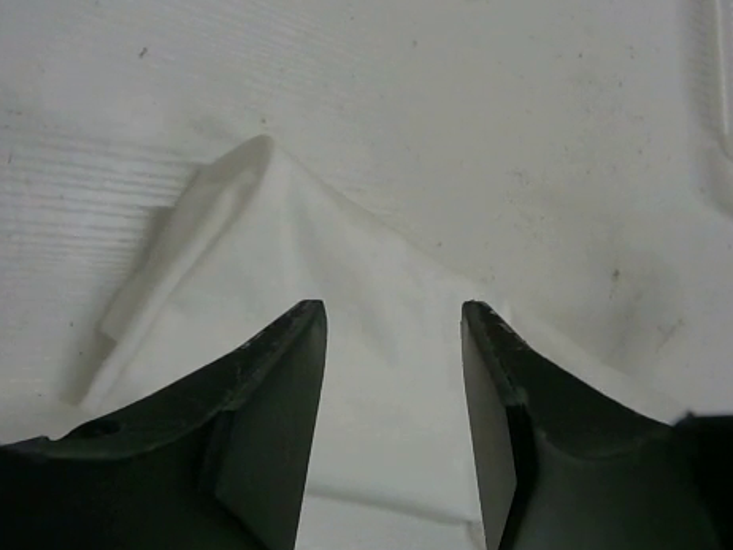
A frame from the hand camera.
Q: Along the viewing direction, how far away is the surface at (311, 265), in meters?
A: The surface at (311, 265) sits about 0.280 m away.
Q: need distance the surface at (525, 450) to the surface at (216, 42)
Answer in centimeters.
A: Straight line: 23.5 cm.
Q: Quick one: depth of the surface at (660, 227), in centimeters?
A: 47.4 cm, roughly.
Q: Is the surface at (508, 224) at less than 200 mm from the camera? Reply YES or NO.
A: NO
